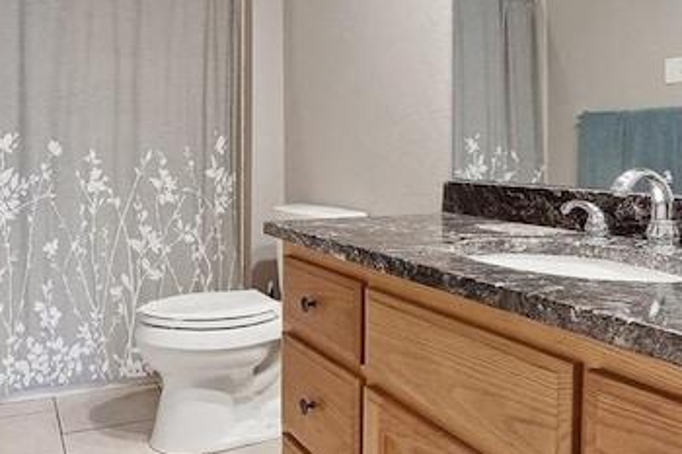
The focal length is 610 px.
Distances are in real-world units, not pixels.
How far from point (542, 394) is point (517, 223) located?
32.1 inches

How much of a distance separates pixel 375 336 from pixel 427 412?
6.3 inches

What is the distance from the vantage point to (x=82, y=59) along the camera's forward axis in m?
2.23

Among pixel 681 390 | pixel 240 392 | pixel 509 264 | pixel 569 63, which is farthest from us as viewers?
pixel 240 392

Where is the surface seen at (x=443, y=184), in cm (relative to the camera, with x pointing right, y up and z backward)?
(29, 13, -181)

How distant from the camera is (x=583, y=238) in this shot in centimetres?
129

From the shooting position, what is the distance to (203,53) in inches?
96.5

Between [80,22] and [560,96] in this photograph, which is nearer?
[560,96]

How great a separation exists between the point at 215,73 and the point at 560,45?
1.47 metres

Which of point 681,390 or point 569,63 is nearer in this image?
point 681,390

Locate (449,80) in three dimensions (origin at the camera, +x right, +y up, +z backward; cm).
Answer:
(31, 43, -179)

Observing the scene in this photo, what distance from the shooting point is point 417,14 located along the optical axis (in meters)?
1.88

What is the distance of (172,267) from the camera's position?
249 centimetres

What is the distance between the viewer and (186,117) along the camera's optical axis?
2.45 meters

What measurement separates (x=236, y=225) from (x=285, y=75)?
0.69 metres

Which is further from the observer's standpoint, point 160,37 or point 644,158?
point 160,37

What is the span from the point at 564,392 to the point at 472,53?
3.92 ft

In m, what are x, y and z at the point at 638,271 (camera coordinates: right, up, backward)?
(0.46, -0.06, -1.04)

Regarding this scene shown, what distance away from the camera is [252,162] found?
8.46 feet

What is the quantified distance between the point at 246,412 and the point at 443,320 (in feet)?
4.61

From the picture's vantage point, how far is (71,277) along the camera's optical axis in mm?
2299

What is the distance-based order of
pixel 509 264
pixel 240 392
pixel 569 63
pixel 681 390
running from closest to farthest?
pixel 681 390, pixel 509 264, pixel 569 63, pixel 240 392

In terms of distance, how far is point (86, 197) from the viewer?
7.52 feet
